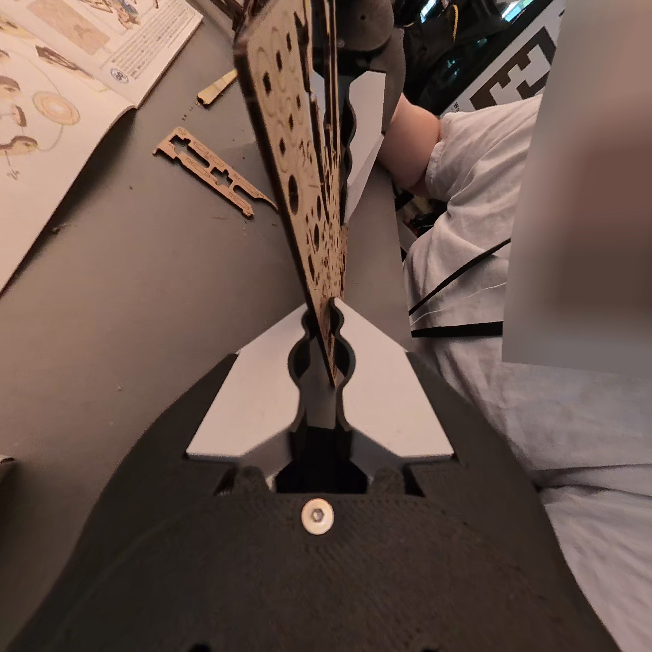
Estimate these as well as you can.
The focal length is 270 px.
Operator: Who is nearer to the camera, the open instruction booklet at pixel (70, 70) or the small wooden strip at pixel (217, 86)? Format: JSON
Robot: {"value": "open instruction booklet"}
